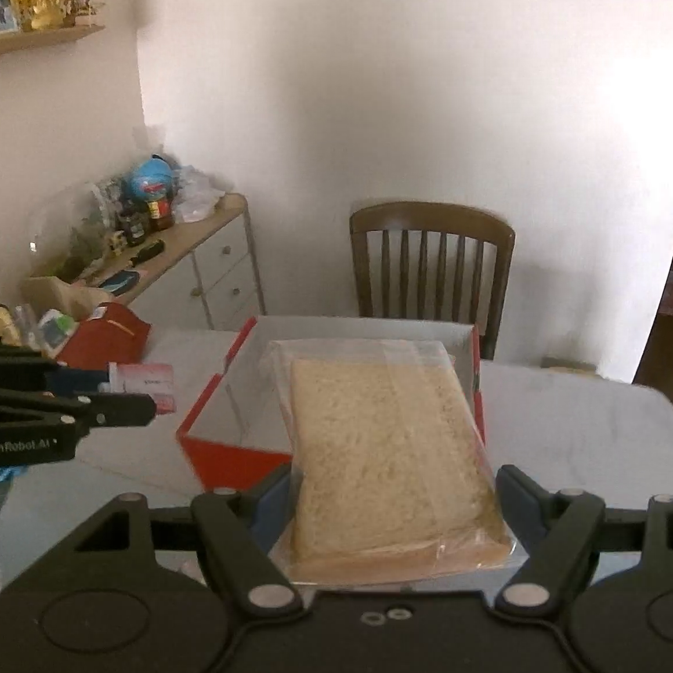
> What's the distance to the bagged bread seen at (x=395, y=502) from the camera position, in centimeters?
12.7
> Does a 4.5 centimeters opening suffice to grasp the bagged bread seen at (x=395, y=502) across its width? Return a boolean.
false
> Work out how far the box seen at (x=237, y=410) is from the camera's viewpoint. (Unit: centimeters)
48.6
